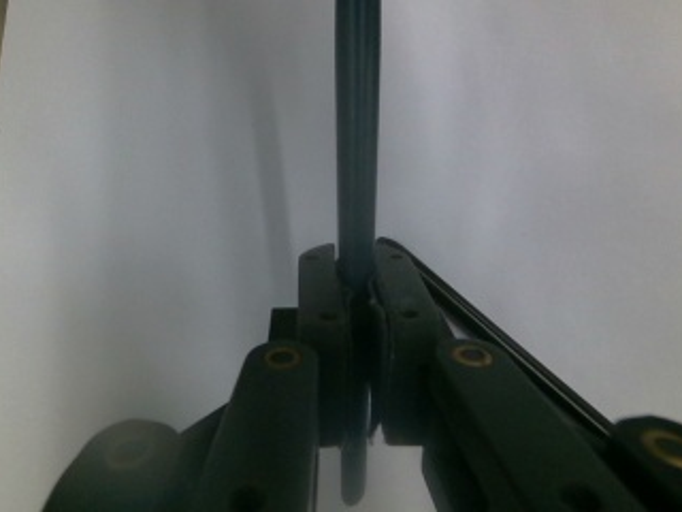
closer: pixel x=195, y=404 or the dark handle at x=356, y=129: the dark handle at x=356, y=129
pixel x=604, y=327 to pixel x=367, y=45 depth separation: 0.075 m
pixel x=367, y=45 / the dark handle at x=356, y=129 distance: 0.013 m
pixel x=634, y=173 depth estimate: 0.163 m
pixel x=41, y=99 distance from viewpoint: 0.159 m
